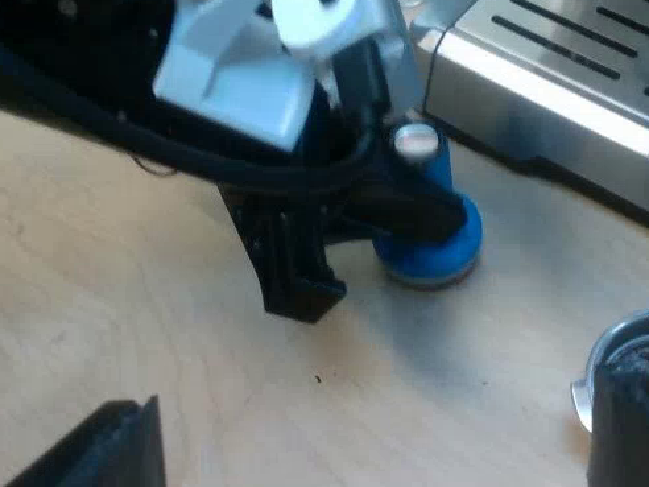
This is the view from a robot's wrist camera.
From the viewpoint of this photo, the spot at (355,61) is 25.0 cm away.
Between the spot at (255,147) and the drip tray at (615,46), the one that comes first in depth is the spot at (255,147).
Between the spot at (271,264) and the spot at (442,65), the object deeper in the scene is the spot at (442,65).
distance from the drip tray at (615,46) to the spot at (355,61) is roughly 17.1 cm
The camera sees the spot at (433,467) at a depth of 33.3 cm.
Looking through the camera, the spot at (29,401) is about 37.0 cm away.
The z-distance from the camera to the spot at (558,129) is 35.8 cm.
